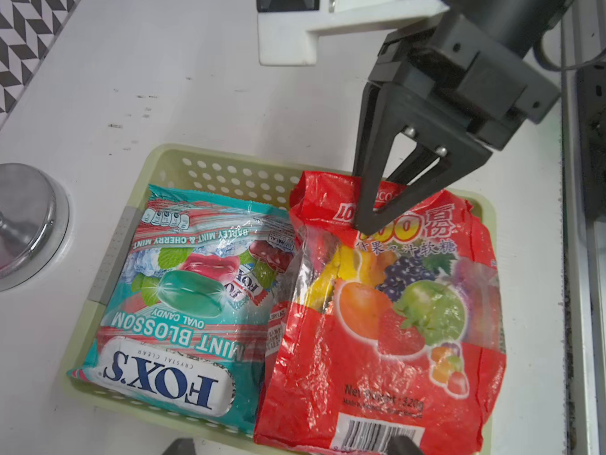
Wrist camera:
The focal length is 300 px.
Input: In gripper-forward terms, how far away is the red candy bag @ (387, 363) from the tips?
Output: Approx. 7.1 cm
Input: So is the red candy bag @ (387, 363) left of the fingers, or right of them?
Output: Right
